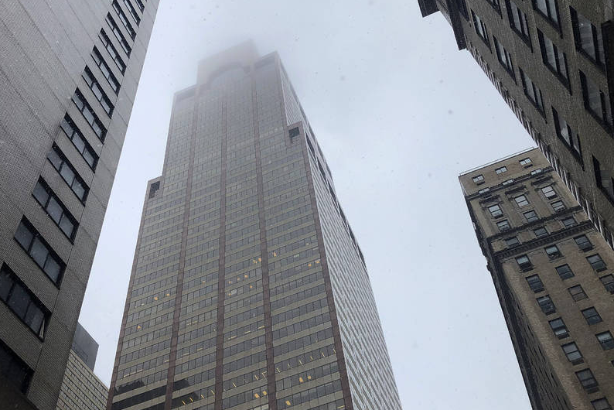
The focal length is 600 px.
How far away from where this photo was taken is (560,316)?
2296 inches

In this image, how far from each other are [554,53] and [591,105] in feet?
11.5

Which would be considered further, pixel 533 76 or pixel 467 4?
pixel 467 4

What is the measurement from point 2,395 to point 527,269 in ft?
185

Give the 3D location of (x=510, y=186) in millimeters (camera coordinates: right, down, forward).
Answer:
(26438, -2378, 77178)

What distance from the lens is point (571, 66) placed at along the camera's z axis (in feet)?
81.8

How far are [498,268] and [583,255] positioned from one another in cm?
1002

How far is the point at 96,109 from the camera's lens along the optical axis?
36.7 meters

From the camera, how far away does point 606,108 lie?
23245 mm

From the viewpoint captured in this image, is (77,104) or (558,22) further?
(77,104)

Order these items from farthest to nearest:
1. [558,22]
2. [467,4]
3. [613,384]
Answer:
[613,384], [467,4], [558,22]

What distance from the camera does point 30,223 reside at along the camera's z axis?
26757mm

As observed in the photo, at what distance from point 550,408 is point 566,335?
20.8m

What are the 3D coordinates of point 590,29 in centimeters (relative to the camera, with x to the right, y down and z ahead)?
(1051, -653, 2193)

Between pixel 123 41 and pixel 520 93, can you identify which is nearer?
pixel 520 93

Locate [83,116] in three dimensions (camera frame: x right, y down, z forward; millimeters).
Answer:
(-13100, -5191, 34834)

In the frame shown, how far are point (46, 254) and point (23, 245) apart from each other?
1.66m

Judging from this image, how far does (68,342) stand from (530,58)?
87.5 feet

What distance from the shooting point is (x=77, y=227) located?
30793mm

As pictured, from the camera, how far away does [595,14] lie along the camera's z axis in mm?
20650

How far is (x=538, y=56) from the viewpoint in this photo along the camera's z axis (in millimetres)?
29102

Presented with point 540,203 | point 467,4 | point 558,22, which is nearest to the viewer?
point 558,22

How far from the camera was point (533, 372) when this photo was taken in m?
78.4
